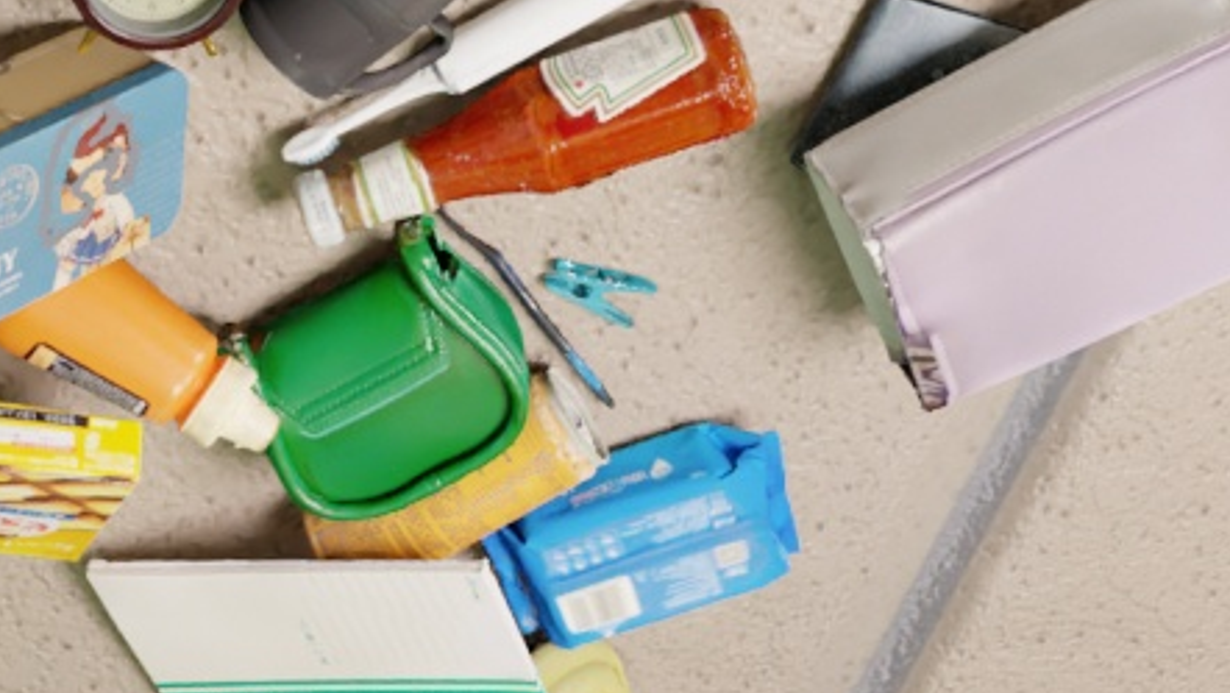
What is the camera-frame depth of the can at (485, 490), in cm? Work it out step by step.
Opposite edges: (323, 559), (591, 394)
Actual span parallel to the image plane ≈ 15.4 cm
Span in pixels = √((591 - 323)² + (559 - 394)²) = 315 px
Focal length ≈ 2550 px
Distance = focal length · actual span / span in pixels = 2550 · 15.4 / 315 = 124.7 cm
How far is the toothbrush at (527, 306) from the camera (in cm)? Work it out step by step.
Opposite edges: (447, 212), (614, 403)
Actual span parallel to the image plane ≈ 12.0 cm
Span in pixels = √((614 - 447)² + (403 - 212)²) = 254 px
Distance = focal length · actual span / span in pixels = 2550 · 12.0 / 254 = 120.5 cm
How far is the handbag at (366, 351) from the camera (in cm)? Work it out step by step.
Opposite edges: (269, 462), (510, 301)
Actual span parallel to the image plane ≈ 13.5 cm
Span in pixels = √((510 - 269)² + (462 - 301)²) = 290 px
Distance = focal length · actual span / span in pixels = 2550 · 13.5 / 290 = 118.7 cm
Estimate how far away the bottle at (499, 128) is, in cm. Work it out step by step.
Opposite edges: (300, 207), (747, 58)
Actual span parallel to the image plane ≈ 20.8 cm
Span in pixels = √((747 - 300)² + (207 - 58)²) = 471 px
Distance = focal length · actual span / span in pixels = 2550 · 20.8 / 471 = 112.6 cm
